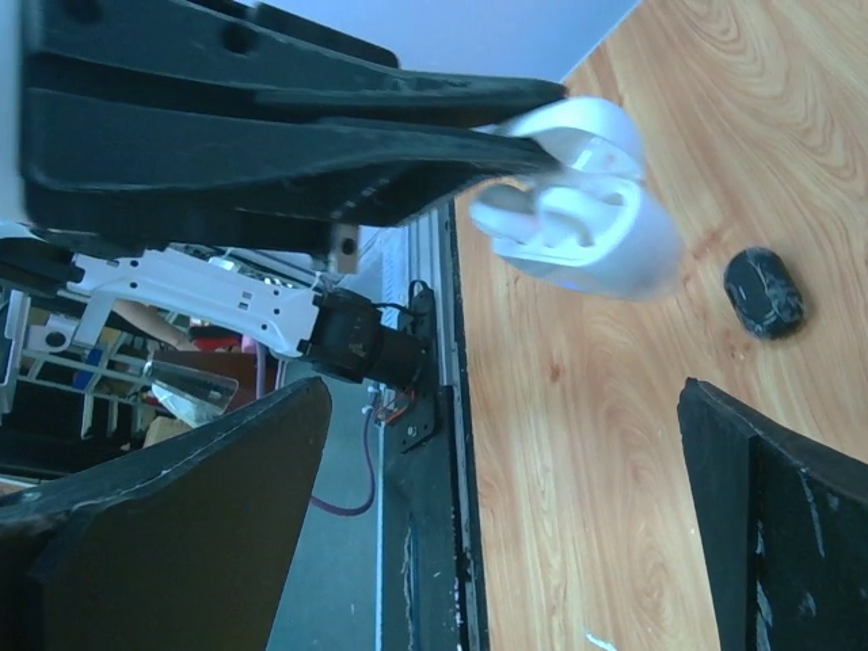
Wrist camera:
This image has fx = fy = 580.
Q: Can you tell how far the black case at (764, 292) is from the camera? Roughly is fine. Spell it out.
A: fourteen inches
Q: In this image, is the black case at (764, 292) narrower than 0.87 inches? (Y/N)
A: N
